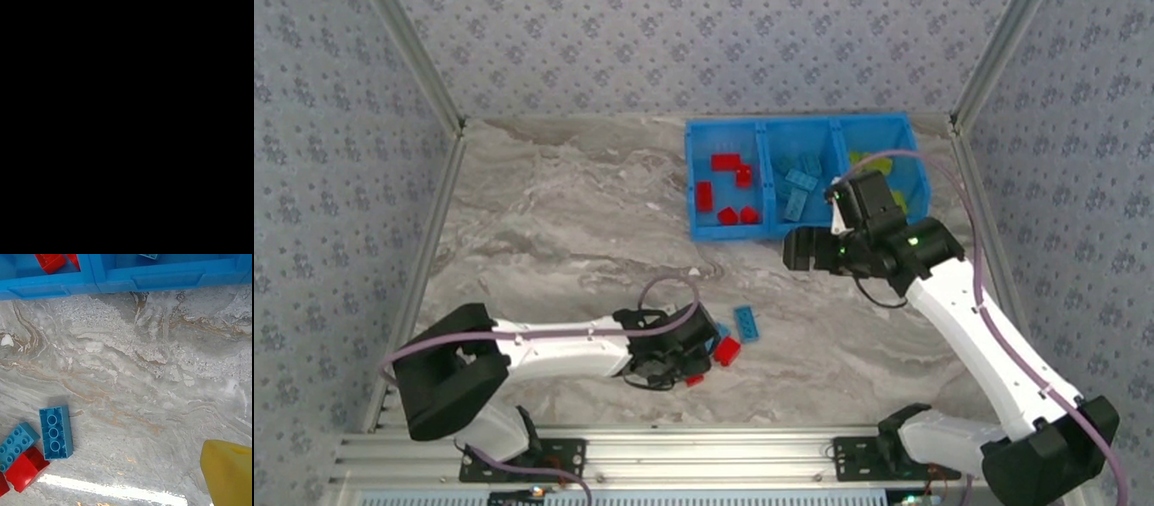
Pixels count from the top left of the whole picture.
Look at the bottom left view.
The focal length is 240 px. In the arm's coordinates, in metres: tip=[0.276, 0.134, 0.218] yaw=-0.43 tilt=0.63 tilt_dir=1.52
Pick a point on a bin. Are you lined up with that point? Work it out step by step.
Bin: pixel (156, 278)
Going straight down, the gripper lands at: (142, 414)
Offset right in the picture: about 0.025 m
Offset up in the picture: about 0.146 m
Picture right, in the arm's axes = (cos(yaw), sin(yaw)) = (cos(-0.43), sin(-0.43)) = (0.909, -0.417)
Picture up, in the arm's axes = (-sin(yaw), cos(yaw)) = (0.417, 0.909)
Move = offset right * picture right + offset up * picture up = 0.025 * (0.909, -0.417) + 0.146 * (0.417, 0.909) = (0.084, 0.122) m
Goal = tip + move = (0.276, 0.134) + (0.084, 0.122) = (0.360, 0.256) m
Distance to move = sqrt(0.084^2 + 0.122^2) = 0.148 m
Lined up (within 0.02 m)? 0.148 >= 0.02, so no
